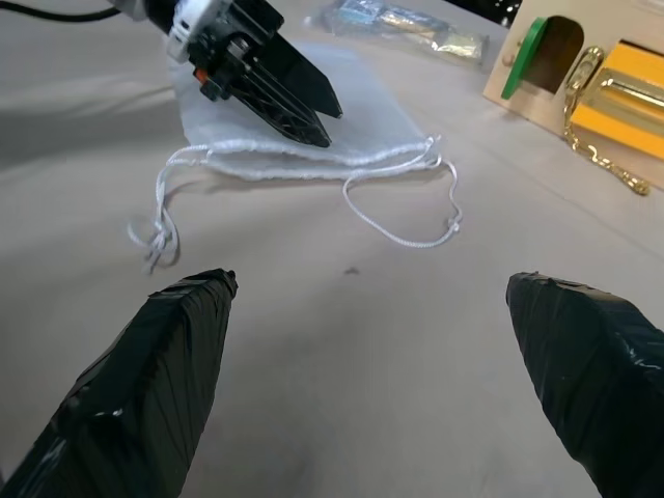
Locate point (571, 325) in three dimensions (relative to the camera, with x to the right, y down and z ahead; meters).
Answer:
(0.045, 0.014, 0.075)

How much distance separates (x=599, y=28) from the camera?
356 mm

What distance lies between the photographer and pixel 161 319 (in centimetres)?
6.9

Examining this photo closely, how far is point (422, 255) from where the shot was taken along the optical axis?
0.247 m

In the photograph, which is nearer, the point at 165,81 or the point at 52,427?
the point at 52,427

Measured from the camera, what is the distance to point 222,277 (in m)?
0.095

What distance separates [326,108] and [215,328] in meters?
0.238

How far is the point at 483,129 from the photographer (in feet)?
1.301

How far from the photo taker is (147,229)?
8.91 inches

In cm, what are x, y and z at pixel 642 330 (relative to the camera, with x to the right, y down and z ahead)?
(5.0, 1.3, 6.4)

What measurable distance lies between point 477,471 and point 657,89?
1.177 feet

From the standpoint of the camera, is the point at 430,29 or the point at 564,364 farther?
the point at 430,29

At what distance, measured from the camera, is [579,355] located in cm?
7.2

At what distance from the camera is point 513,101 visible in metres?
0.433

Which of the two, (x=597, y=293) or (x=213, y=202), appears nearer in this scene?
(x=597, y=293)

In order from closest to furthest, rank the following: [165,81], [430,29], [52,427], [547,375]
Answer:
[52,427] → [547,375] → [165,81] → [430,29]

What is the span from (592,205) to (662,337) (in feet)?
1.036

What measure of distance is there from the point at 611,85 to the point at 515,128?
0.278 feet

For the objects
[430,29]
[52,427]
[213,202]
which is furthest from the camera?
[430,29]

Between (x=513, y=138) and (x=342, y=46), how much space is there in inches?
8.93

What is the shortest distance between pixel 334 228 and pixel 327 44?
1.055 ft

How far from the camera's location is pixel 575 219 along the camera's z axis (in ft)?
1.019

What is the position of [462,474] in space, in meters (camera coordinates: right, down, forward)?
(0.051, 0.085, 0.152)
